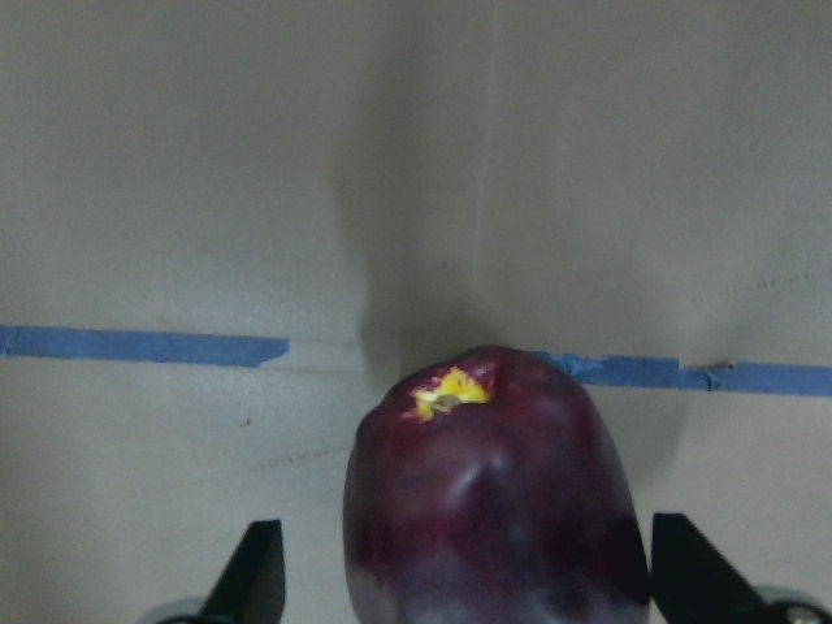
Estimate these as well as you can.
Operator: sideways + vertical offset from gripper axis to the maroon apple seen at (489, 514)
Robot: 0.3 centimeters to the right and 2.0 centimeters up, roughly.
